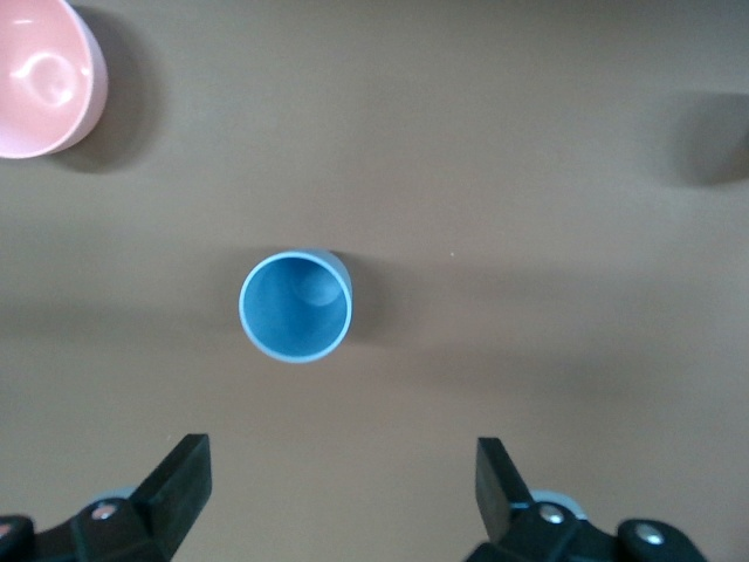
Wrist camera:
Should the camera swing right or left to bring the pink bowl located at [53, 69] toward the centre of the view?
Left
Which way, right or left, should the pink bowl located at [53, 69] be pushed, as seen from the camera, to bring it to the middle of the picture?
Right
